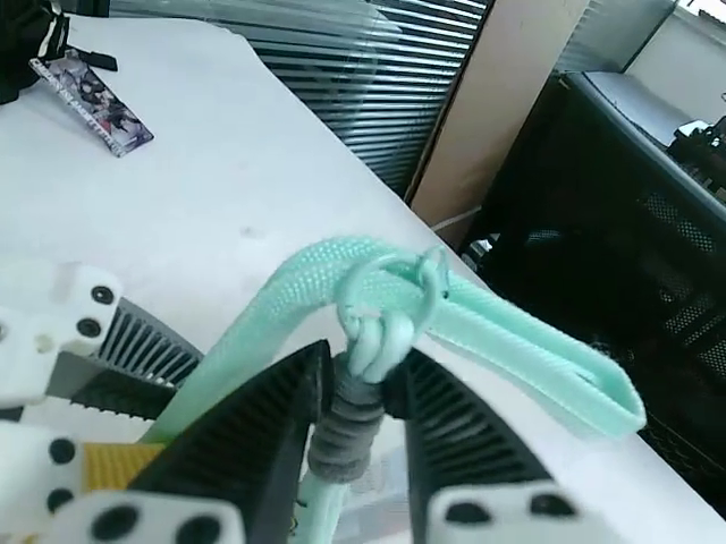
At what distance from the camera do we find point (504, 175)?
57.55 inches

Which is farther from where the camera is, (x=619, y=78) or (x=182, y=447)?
(x=619, y=78)

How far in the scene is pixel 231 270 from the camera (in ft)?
1.332

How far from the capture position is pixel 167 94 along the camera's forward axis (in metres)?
0.539

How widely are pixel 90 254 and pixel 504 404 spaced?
0.337m

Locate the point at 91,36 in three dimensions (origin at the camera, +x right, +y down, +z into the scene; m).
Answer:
(-0.308, -0.257, 0.557)

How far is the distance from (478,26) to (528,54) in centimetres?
20.4

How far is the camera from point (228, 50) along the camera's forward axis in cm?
66.3

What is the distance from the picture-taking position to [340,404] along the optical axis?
0.134 m

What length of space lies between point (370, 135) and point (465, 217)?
0.496m

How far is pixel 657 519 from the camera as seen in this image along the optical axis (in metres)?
0.405

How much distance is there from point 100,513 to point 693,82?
187.0cm

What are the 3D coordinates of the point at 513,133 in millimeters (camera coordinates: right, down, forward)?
(363, -364, 1338)

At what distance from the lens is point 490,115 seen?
3.887 feet

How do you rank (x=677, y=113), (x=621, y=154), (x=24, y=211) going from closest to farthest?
(x=24, y=211) → (x=621, y=154) → (x=677, y=113)

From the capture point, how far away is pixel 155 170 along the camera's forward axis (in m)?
0.450

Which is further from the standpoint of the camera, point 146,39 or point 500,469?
point 146,39
